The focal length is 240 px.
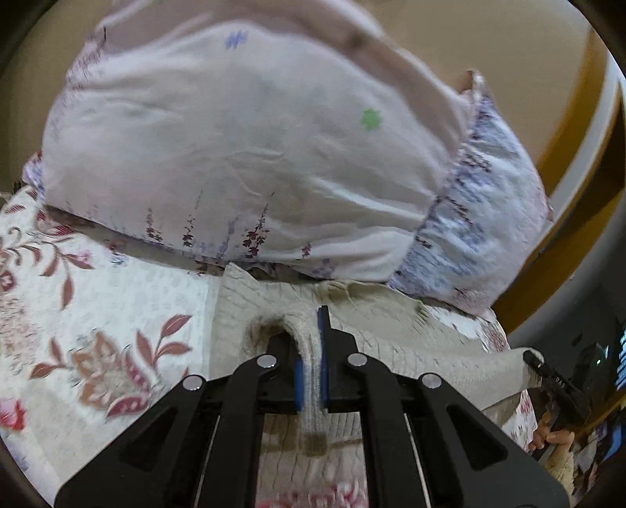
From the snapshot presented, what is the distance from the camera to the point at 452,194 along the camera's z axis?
32.5 centimetres

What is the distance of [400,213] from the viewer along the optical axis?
26.9cm

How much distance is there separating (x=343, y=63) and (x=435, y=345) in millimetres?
397

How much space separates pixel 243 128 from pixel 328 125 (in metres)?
0.066

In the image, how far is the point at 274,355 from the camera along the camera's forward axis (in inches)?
3.25

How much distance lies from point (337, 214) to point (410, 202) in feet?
0.352

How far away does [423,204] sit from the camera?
0.292 meters

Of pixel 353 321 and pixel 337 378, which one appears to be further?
pixel 353 321

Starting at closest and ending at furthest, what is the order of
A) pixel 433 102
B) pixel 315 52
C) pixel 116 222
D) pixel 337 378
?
pixel 337 378
pixel 315 52
pixel 116 222
pixel 433 102

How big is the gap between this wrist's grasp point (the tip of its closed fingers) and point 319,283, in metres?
0.148

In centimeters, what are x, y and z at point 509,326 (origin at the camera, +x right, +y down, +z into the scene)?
(148.0, 52.5, 128.3)

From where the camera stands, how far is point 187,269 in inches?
9.10

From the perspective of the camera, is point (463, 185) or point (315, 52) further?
point (463, 185)

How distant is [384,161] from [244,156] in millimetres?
128

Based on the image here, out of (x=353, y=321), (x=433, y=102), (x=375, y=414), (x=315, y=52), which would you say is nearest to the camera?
(x=375, y=414)

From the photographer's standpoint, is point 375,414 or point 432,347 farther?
point 432,347

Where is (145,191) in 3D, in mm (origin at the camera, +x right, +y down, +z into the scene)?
(-137, -53, 159)

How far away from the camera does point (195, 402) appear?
5.7cm

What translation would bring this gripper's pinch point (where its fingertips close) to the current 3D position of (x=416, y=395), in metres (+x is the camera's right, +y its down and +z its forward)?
(0.035, 0.012, -0.065)

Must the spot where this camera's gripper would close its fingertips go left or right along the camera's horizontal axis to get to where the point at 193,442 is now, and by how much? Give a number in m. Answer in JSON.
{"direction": "left", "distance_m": 0.033}

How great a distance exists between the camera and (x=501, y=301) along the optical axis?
1.397 m

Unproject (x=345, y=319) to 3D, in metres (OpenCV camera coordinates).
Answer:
(0.042, 0.078, 0.285)

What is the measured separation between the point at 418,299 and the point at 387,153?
314 millimetres

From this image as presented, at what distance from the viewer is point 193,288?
219 millimetres

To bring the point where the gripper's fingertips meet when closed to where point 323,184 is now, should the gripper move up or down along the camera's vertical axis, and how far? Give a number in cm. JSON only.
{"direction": "up", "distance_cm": 9.5}

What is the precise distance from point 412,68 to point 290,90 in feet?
0.439

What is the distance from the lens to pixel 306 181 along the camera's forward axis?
19.1 cm
